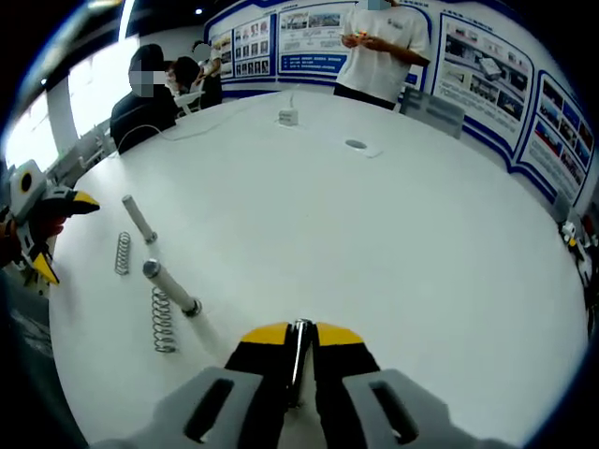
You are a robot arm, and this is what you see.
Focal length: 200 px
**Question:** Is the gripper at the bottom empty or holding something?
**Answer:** Holding a shiny metal rod

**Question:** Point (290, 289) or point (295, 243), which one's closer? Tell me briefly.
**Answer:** point (290, 289)

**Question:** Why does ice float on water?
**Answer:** Ice is less dense than liquid water.

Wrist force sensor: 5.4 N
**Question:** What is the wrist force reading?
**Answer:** 5.4 N

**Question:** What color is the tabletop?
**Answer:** White

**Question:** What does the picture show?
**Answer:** A wide-angle view of a gripper with yellow-tipped fingers over a white table with metal pins and coil springs, with people and wall posters in the background.

